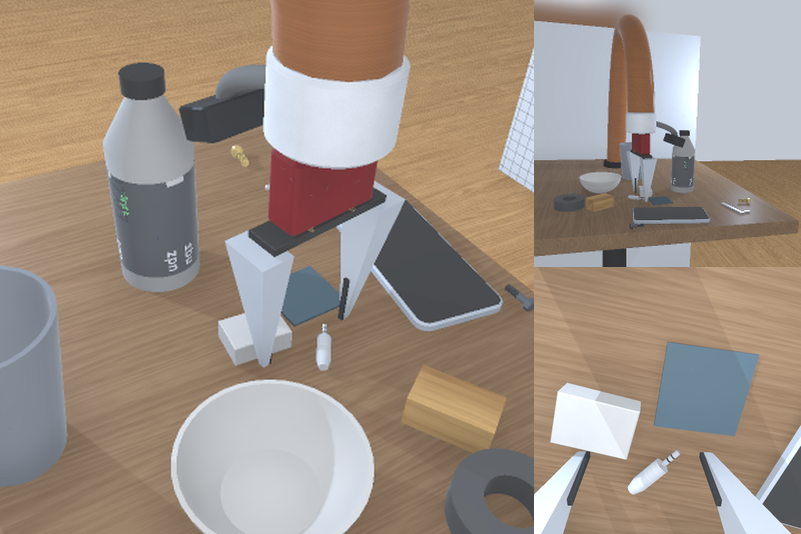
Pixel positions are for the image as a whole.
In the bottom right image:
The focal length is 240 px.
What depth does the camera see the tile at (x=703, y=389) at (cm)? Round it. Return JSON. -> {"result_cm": 14}
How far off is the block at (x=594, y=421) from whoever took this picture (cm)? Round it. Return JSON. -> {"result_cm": 12}
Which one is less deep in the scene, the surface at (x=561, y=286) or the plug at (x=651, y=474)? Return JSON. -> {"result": "surface at (x=561, y=286)"}
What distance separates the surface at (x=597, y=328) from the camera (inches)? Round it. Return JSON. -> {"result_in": 5}
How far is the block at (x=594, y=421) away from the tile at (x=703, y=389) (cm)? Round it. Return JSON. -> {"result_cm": 6}
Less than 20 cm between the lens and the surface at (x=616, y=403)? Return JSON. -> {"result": true}
